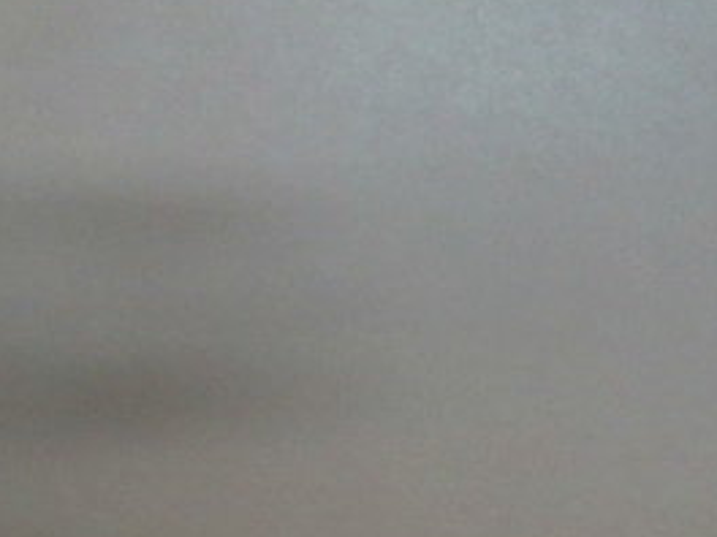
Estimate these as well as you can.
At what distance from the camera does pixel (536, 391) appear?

0.584 metres

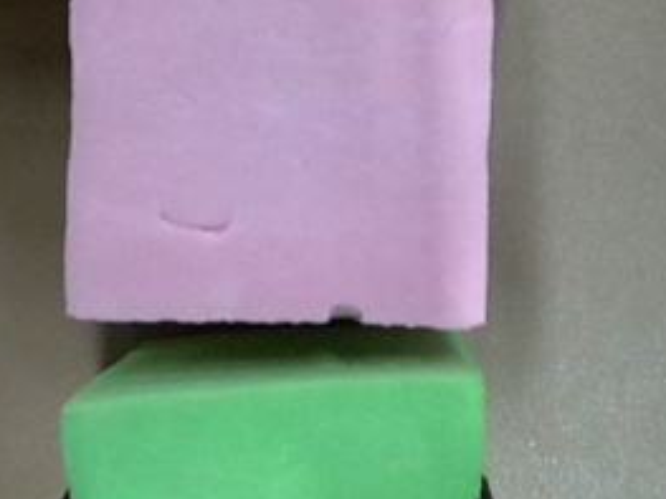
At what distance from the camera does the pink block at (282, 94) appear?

0.135 metres

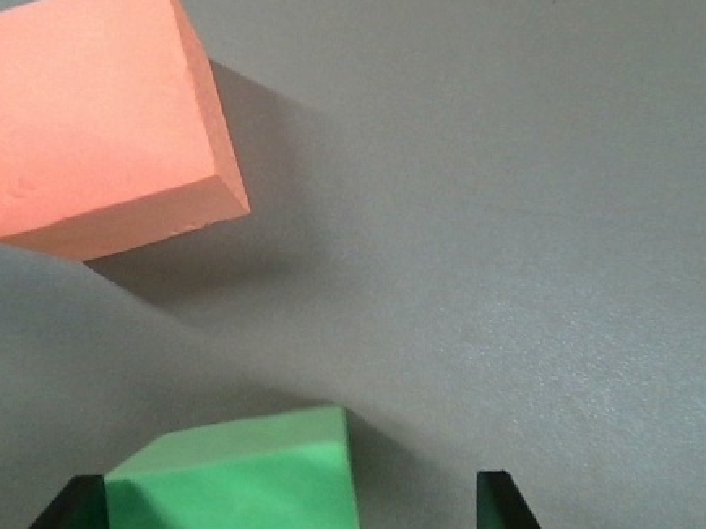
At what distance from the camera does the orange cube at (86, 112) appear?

0.159 metres

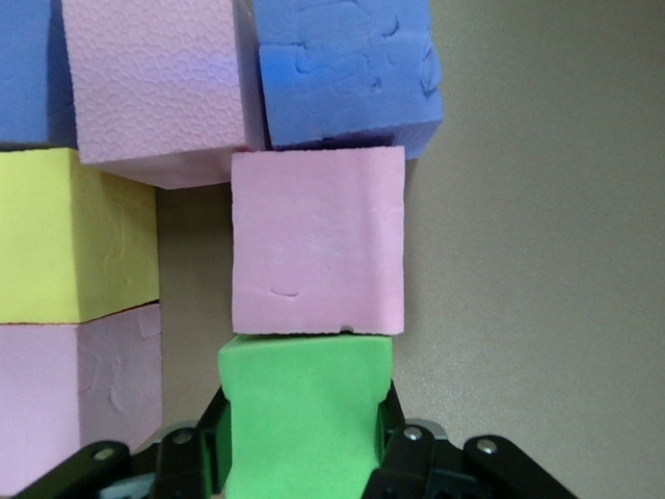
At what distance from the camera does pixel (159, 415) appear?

0.201 metres

